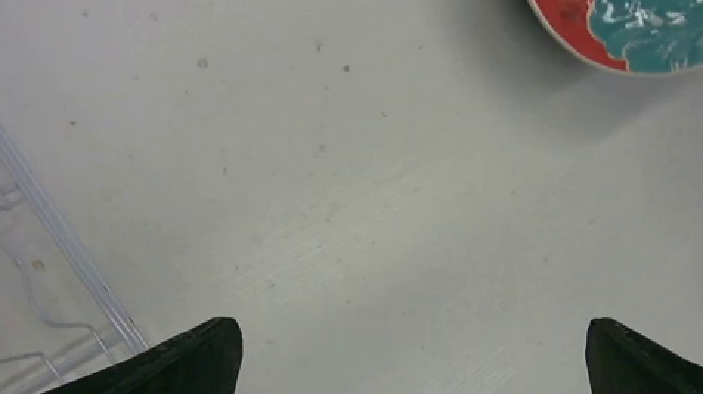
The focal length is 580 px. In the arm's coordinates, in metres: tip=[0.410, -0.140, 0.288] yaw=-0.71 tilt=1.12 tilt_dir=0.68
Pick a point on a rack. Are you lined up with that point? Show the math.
Rack: pixel (40, 320)
Spot straight below the gripper: (286, 362)
Offset right in the image ≈ -0.156 m
Offset up in the image ≈ 0.025 m
Image right, in the arm's axes = (cos(yaw), sin(yaw)) = (cos(-0.71), sin(-0.71)) = (0.758, -0.652)
Image up, in the arm's axes = (-sin(yaw), cos(yaw)) = (0.652, 0.758)
Move = offset right × image right + offset up × image up = -0.156 × (0.758, -0.652) + 0.025 × (0.652, 0.758) = (-0.102, 0.121) m
Goal = tip + move = (0.410, -0.140) + (-0.102, 0.121) = (0.308, -0.019) m
Distance to move = √((-0.102)² + 0.121²) = 0.158 m
Lined up (within 0.02 m)? 0.158 ≥ 0.02, so no
